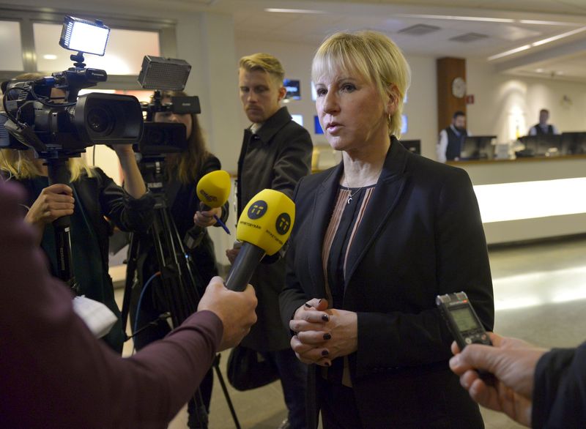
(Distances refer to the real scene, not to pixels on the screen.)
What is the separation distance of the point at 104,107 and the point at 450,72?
8953 millimetres

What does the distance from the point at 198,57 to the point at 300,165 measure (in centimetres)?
402

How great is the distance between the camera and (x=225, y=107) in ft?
18.0

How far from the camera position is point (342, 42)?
3.74 ft

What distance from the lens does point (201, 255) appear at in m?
1.97

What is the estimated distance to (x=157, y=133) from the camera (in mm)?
1672

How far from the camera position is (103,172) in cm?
179

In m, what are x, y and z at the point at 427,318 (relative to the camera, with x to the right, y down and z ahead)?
(0.29, 0.22, 1.02)

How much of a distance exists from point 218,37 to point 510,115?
314 inches

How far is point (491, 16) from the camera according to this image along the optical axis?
6.40 metres

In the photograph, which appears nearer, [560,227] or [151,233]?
[151,233]

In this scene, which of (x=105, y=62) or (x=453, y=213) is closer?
(x=453, y=213)

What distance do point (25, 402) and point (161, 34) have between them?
17.7 feet

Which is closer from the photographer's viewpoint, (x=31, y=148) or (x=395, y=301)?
(x=395, y=301)

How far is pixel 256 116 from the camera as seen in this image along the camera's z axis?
6.47 feet

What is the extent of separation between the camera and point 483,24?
6.86 metres

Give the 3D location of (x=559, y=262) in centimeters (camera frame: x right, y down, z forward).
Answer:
(286, 51, 504)

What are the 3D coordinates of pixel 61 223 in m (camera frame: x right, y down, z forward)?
(-0.63, 0.02, 1.27)

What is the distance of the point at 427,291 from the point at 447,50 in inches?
334

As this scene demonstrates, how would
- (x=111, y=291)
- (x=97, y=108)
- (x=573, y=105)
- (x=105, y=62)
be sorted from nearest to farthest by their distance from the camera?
(x=97, y=108), (x=111, y=291), (x=105, y=62), (x=573, y=105)

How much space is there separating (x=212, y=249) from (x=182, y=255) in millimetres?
320

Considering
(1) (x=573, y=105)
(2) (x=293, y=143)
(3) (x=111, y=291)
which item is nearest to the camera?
(3) (x=111, y=291)

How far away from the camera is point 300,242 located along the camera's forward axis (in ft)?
4.02
